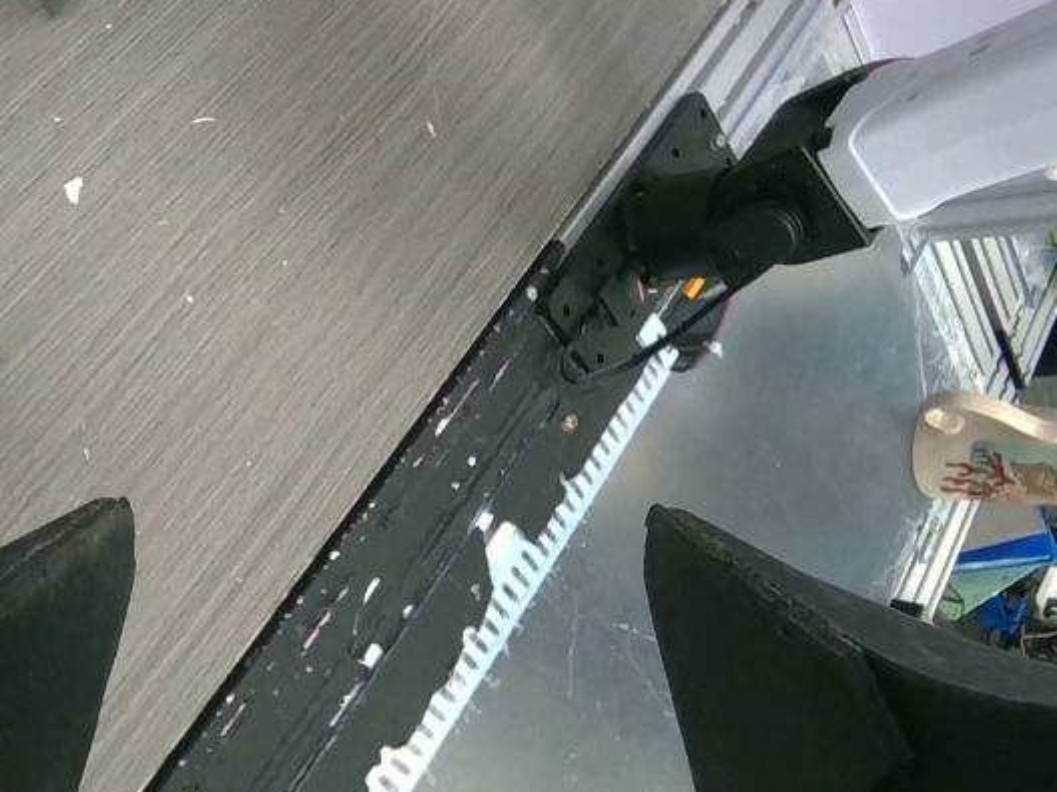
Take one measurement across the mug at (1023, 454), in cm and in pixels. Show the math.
True size ≈ 8.1 cm
Edges: (1020, 501), (1028, 407)
Apparent size = √((1028 - 1020)² + (501 - 407)²) = 94 px
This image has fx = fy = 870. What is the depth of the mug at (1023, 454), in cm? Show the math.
Depth = focal length × true size / apparent size = 870 × 8.1 / 94 = 75.0 cm
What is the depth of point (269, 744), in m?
0.409
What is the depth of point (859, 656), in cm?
7.9
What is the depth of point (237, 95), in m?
0.381
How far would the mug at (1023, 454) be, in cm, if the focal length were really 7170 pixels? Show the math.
Depth = focal length × true size / apparent size = 7170 × 8.1 / 94 = 617.8 cm
